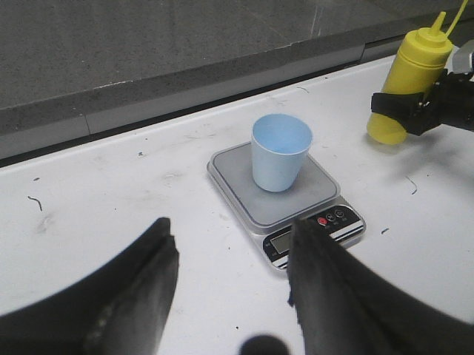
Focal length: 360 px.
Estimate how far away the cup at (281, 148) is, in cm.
46.3
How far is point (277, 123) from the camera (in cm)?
46.5
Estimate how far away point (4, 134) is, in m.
0.510
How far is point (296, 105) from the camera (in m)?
0.677
